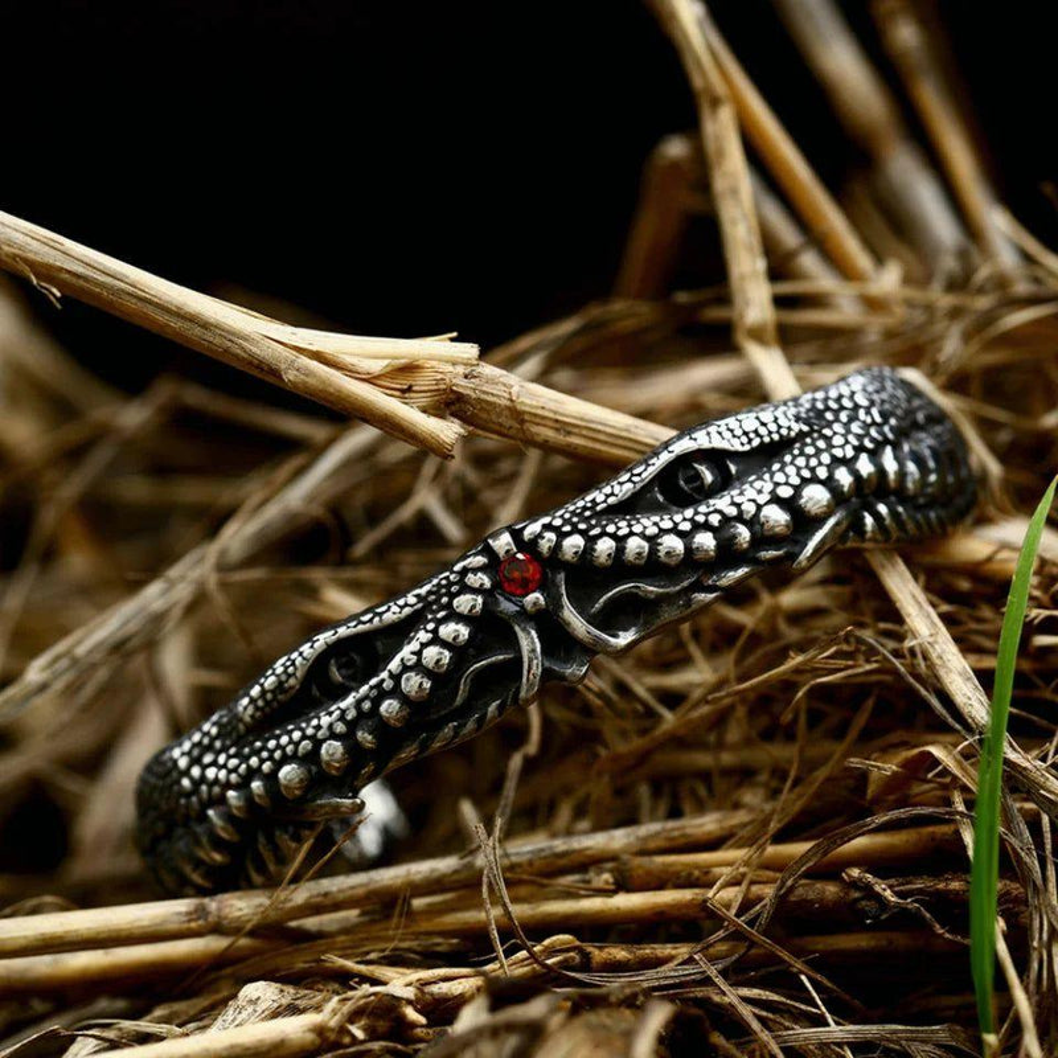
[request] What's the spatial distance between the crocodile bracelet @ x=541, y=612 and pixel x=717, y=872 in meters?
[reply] 0.022
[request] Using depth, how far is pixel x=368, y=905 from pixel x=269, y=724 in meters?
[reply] 0.015
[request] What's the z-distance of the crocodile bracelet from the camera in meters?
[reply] 0.124
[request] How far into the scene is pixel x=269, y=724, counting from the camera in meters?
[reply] 0.128
